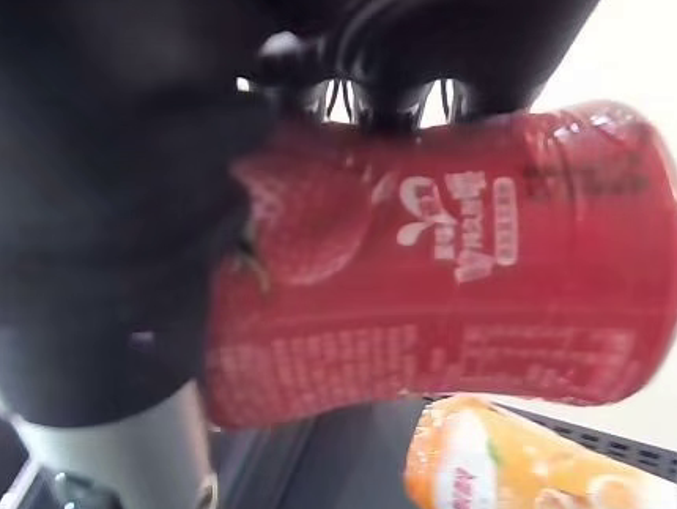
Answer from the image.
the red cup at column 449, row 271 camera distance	7.6 centimeters
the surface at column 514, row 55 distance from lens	7.7 centimeters
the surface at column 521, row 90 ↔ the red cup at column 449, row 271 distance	3.4 centimeters
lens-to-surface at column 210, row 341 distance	7.1 centimeters
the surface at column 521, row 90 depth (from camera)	8.5 centimeters
